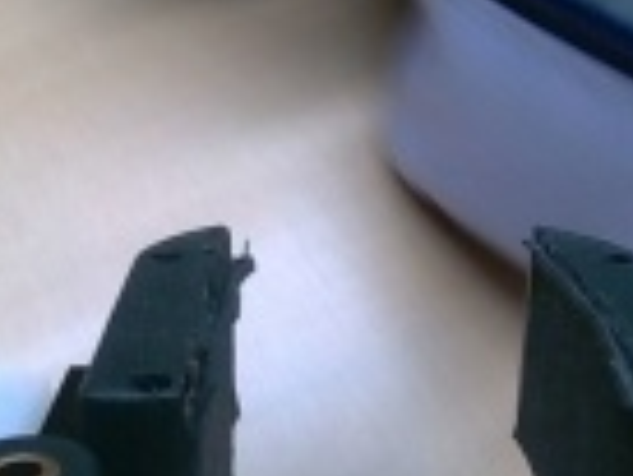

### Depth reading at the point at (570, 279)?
Approx. 9.1 centimeters.

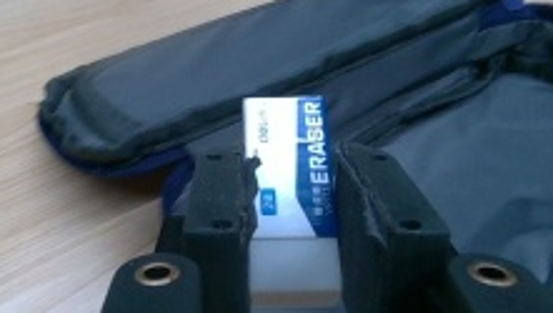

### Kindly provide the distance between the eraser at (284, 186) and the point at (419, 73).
Approx. 15.4 centimeters.

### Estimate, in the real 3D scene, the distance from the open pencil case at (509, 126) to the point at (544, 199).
Approx. 4.2 centimeters.

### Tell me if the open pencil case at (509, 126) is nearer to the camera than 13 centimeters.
No.

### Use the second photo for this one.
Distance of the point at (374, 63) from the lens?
Approx. 22.6 centimeters.

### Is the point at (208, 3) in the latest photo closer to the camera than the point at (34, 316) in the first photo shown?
No.

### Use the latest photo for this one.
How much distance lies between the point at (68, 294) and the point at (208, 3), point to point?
Approx. 19.2 centimeters.

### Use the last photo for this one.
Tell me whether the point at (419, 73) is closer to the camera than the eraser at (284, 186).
No.

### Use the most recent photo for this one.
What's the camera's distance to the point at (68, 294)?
Approx. 18.5 centimeters.

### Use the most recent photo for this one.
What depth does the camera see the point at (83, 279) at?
Approx. 19.0 centimeters.

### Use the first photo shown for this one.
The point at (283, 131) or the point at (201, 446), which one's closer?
The point at (201, 446).

